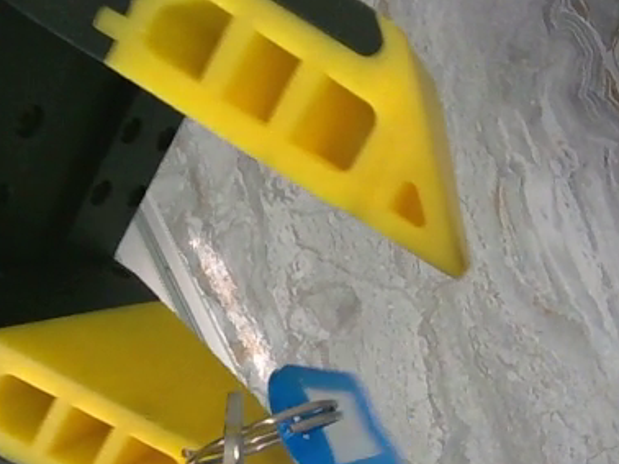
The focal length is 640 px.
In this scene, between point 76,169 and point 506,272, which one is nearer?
point 76,169

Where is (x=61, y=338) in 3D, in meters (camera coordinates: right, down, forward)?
(-0.045, 0.019, 0.111)

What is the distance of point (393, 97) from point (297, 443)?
5.5cm

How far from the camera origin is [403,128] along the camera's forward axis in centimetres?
9.2

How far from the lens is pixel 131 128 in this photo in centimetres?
14.1

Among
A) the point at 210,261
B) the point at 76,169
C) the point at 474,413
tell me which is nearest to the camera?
the point at 76,169

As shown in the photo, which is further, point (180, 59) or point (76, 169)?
point (76, 169)

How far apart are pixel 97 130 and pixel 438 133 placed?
0.073 m

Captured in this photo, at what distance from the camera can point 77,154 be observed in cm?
13.1

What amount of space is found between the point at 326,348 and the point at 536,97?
183 millimetres

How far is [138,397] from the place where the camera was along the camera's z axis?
0.106 meters

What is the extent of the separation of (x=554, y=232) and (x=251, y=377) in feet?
0.625

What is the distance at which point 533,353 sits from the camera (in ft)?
1.154

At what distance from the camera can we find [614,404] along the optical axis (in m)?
0.338

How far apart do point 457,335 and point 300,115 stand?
11.53 inches

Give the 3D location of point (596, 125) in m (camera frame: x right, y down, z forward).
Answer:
(0.151, -0.056, 0.365)

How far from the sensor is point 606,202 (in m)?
0.356

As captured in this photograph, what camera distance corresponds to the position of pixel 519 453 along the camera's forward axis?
13.56 inches

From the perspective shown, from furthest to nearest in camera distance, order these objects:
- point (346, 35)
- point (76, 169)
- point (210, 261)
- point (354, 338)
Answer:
1. point (210, 261)
2. point (354, 338)
3. point (76, 169)
4. point (346, 35)

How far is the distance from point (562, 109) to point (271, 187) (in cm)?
17.0

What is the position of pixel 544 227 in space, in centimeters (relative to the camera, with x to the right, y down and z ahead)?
(12.5, -0.2, 36.2)

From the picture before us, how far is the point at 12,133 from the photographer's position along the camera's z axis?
0.362ft

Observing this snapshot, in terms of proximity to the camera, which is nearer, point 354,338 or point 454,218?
point 454,218
